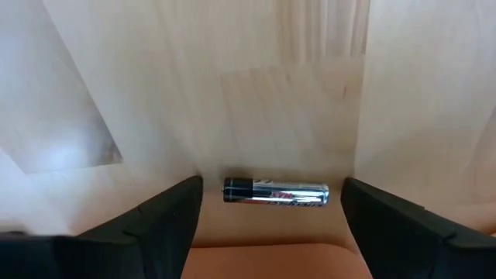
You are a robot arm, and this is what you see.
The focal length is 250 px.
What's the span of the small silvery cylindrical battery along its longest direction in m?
0.041 m.
